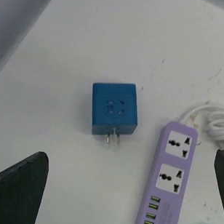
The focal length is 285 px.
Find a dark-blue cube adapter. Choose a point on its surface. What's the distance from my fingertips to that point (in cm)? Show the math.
Where the fingertips would meet: at (132, 154), depth ≈ 14.8 cm
Dark-blue cube adapter: at (113, 108), depth ≈ 36.6 cm
Ahead = object depth - fingertip depth = 36.6 - 14.8 = 21.8 cm
Right of the fingertips ≈ -3.7 cm
Down from the fingertips ≈ -2.3 cm
Distance = sqrt(ahead^2 + right^2 + down^2) = sqrt(21.8^2 + (-3.7)^2 + (-2.3)^2) = 22.2 cm
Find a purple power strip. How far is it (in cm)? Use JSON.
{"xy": [169, 179], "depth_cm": 38.7}
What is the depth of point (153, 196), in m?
0.371
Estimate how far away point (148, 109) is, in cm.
44.1
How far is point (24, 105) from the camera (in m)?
0.408
